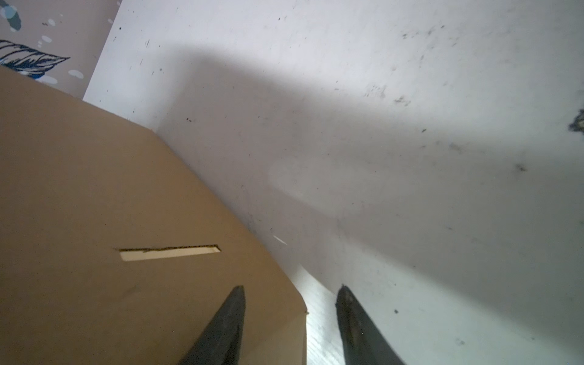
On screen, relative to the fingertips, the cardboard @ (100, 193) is higher.
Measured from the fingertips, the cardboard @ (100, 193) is 11.9 centimeters away.
